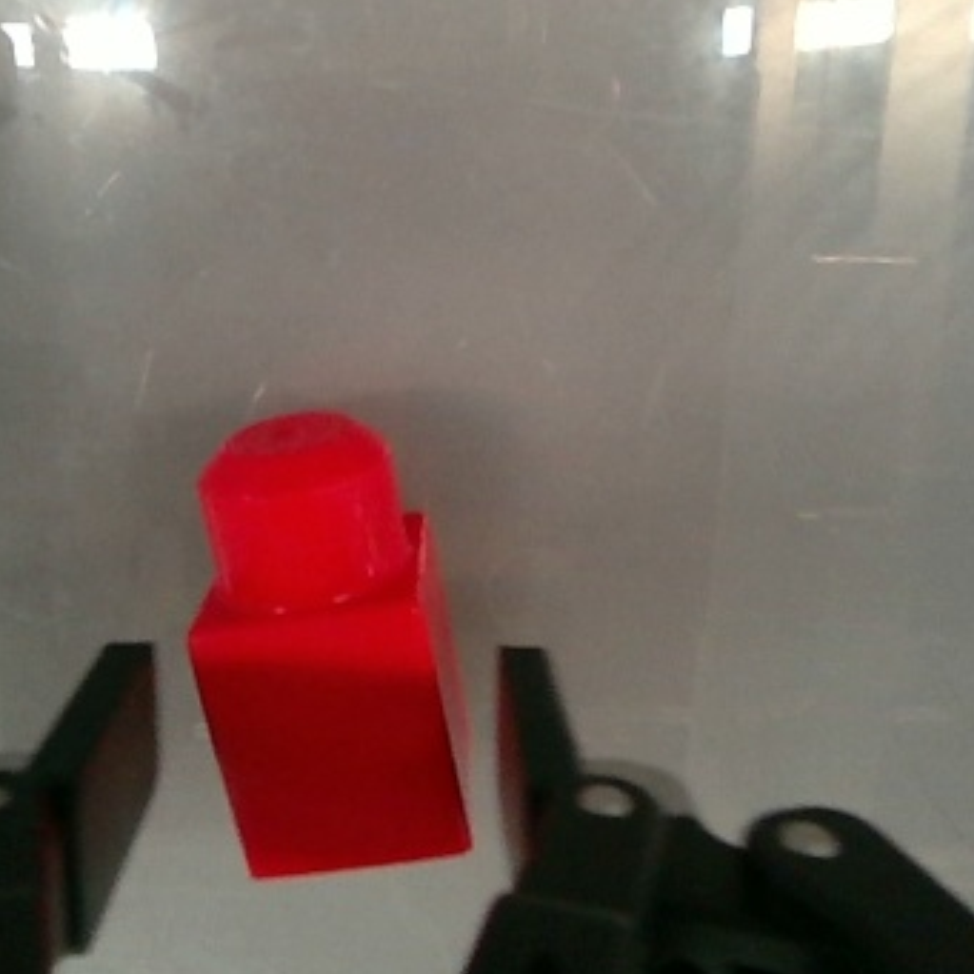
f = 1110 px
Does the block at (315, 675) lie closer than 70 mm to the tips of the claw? Yes.
